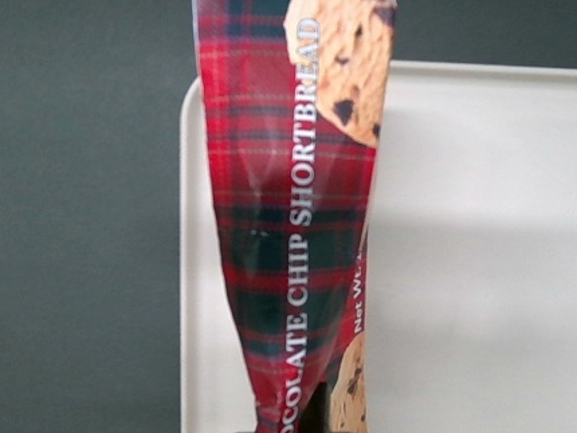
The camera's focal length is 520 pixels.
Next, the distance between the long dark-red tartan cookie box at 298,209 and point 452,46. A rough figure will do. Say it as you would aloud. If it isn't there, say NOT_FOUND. Twenty-one centimetres.
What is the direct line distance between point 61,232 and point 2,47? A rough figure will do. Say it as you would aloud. Eleven centimetres.
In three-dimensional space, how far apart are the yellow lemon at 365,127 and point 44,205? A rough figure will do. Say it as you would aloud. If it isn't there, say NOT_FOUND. NOT_FOUND
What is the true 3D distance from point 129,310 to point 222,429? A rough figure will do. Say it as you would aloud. Nine centimetres.
